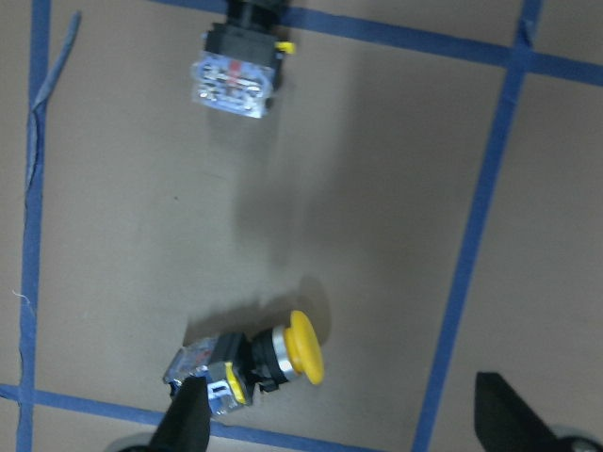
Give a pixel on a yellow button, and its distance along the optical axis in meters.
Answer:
[252,363], 0.227 meters

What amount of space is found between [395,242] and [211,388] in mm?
124

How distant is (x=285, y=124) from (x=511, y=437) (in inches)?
6.68

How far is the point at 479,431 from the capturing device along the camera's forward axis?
14.1cm

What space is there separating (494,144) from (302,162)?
0.10 metres

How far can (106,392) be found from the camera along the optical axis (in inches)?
10.39

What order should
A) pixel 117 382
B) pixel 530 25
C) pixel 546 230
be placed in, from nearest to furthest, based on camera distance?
pixel 530 25 → pixel 546 230 → pixel 117 382

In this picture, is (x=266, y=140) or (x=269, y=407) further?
(x=269, y=407)

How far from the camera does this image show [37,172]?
0.23 m

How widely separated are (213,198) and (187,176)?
0.02 m

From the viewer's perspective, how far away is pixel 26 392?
0.867ft

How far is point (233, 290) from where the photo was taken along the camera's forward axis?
250 millimetres

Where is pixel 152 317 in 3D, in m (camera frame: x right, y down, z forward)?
(-0.088, 0.052, 0.253)

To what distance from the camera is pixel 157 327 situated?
0.836ft

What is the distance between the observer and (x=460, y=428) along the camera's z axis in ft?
0.88

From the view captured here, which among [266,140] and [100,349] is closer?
[266,140]

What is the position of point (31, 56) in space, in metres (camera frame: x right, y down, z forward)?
(-0.139, -0.088, 0.222)

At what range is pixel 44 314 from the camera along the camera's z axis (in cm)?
25.3
